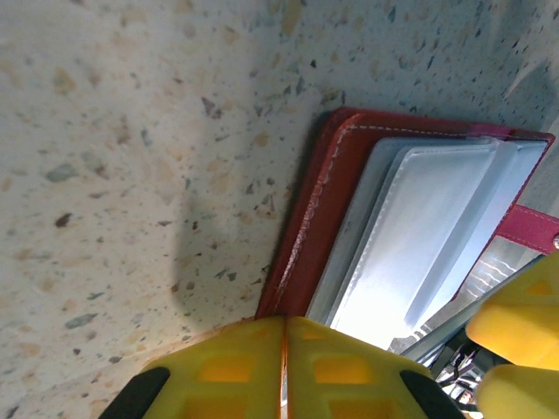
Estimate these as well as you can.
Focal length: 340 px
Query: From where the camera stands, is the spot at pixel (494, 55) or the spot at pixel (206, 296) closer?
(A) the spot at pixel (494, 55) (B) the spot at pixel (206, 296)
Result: (B) the spot at pixel (206, 296)
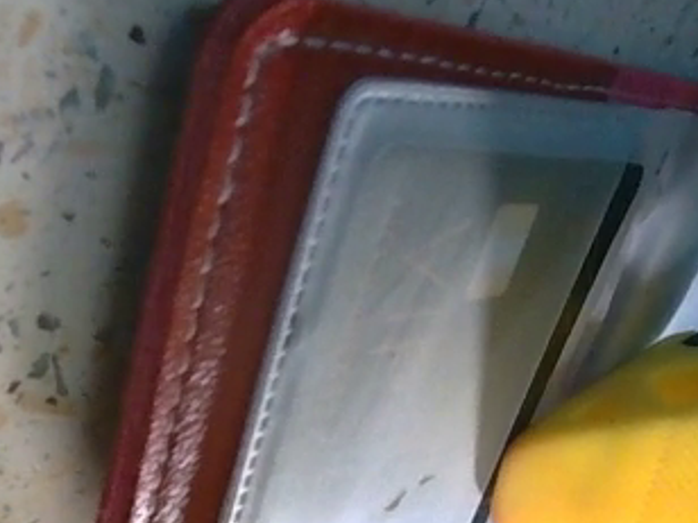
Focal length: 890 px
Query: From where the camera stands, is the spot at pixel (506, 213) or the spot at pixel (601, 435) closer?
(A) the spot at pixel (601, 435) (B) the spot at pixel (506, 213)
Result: (B) the spot at pixel (506, 213)
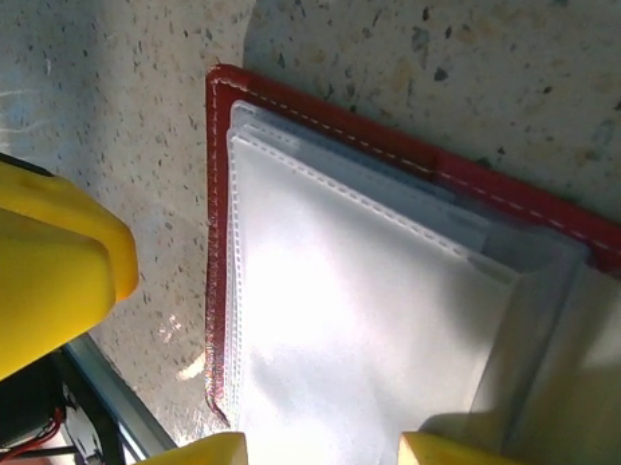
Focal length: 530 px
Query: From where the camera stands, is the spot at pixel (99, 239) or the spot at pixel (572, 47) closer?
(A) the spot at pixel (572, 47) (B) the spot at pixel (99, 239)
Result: (A) the spot at pixel (572, 47)
